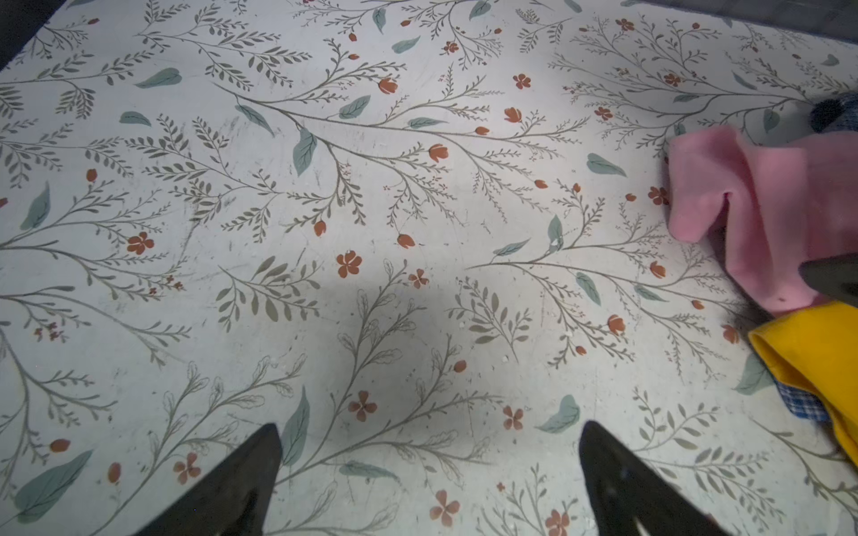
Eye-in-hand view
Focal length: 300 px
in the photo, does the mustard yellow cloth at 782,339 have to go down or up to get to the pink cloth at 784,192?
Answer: up
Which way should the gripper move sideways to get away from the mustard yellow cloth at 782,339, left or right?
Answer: left
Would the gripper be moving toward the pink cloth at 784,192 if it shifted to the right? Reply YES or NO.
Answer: YES
